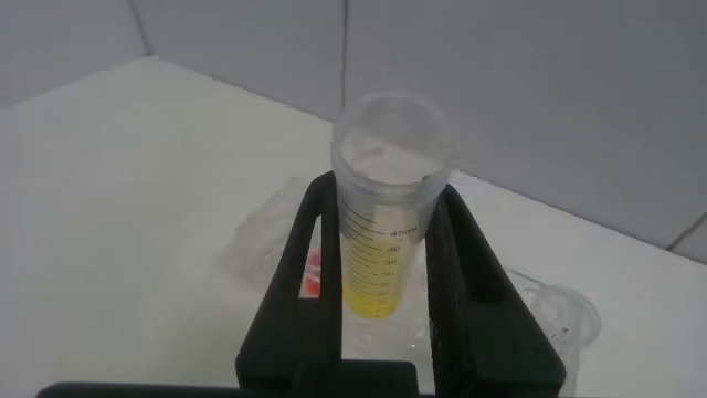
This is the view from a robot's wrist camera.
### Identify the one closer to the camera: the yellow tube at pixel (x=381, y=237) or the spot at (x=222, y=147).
the yellow tube at pixel (x=381, y=237)

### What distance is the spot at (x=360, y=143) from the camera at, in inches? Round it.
~5 inches

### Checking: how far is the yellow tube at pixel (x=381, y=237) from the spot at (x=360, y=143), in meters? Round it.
~0.03 meters

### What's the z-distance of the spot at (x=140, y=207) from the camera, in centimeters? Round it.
~38 centimeters

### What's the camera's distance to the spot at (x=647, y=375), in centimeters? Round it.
~28 centimeters

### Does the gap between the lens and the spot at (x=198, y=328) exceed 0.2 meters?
yes

